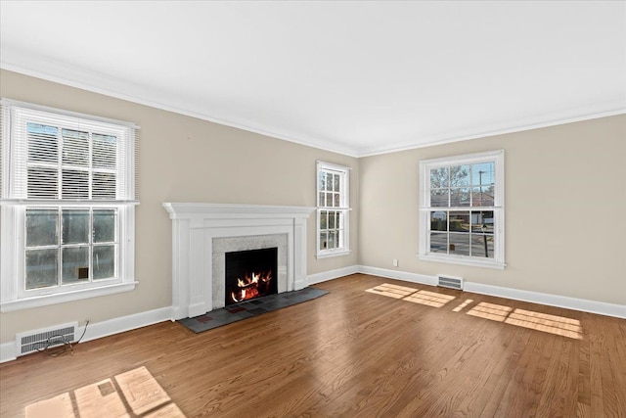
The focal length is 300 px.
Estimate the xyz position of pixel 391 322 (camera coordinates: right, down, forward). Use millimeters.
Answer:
(948, 1366, 3652)

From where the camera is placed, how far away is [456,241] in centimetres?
524

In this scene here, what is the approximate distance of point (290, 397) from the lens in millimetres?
2170

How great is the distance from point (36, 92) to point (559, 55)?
473 centimetres

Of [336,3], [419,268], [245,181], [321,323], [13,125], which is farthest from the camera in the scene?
[419,268]

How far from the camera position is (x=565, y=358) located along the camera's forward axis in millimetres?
2746

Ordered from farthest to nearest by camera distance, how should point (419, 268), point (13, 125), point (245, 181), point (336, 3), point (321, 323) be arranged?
point (419, 268) → point (245, 181) → point (321, 323) → point (13, 125) → point (336, 3)

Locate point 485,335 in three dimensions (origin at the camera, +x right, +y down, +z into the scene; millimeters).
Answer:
(1865, 1363, 3277)

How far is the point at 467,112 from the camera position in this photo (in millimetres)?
4125

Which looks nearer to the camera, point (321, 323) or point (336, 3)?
point (336, 3)

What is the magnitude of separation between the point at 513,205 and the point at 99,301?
5534mm

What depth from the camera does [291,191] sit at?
5.23 meters

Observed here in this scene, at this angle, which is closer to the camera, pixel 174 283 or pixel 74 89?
pixel 74 89

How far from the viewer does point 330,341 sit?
3.12 m

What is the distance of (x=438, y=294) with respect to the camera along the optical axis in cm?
487

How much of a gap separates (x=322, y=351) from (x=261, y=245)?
6.78 feet

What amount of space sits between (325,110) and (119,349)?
3.54 m

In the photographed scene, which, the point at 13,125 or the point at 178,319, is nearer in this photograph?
the point at 13,125

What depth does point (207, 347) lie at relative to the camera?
2.96 metres

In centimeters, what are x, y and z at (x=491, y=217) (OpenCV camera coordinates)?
(286, 14, 486)

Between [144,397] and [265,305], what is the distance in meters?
2.08

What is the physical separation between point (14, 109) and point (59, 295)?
173 cm

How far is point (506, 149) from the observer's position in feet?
15.2
